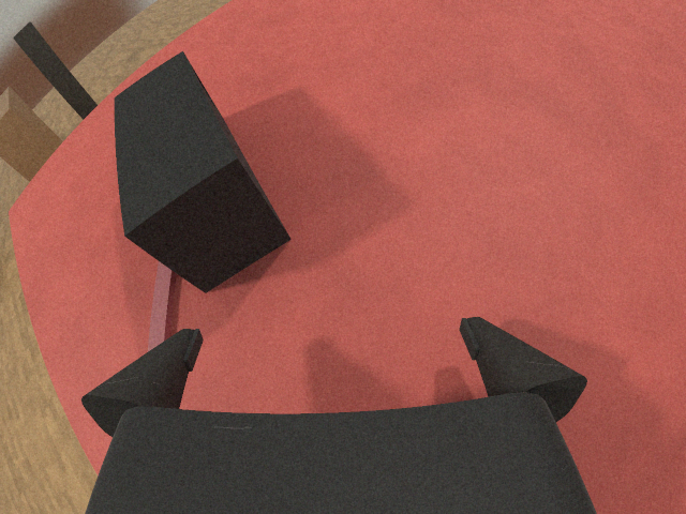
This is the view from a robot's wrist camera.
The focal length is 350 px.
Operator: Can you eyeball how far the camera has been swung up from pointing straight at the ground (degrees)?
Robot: Around 28°.
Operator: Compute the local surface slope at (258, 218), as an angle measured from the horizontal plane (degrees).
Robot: Around 90°.
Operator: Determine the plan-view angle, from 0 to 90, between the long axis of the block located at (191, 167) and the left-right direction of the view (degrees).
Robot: Around 60°.
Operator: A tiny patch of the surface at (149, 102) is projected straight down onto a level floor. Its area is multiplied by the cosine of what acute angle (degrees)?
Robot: Around 0°.
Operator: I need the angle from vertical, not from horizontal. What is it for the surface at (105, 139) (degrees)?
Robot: Around 90°.
